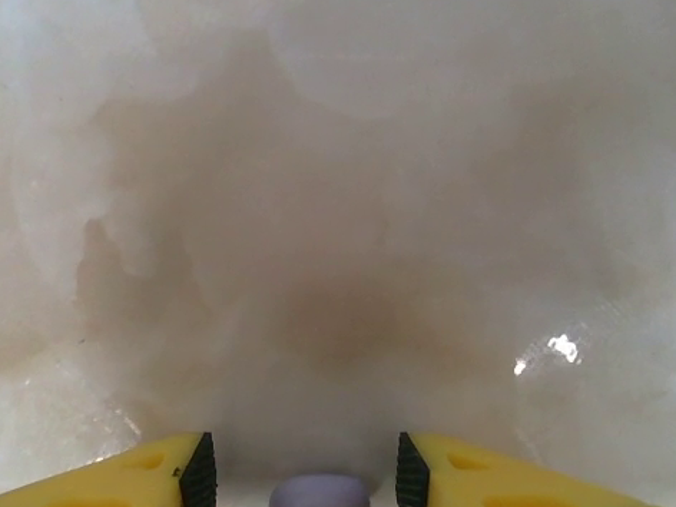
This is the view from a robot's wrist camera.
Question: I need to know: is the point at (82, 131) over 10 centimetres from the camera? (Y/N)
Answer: N

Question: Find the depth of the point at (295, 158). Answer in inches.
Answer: 3 inches

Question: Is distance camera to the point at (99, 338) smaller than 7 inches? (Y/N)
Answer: Y

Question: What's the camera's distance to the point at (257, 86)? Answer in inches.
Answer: 3 inches

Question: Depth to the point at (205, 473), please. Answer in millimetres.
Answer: 89 millimetres

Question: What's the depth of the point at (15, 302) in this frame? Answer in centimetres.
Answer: 9 centimetres

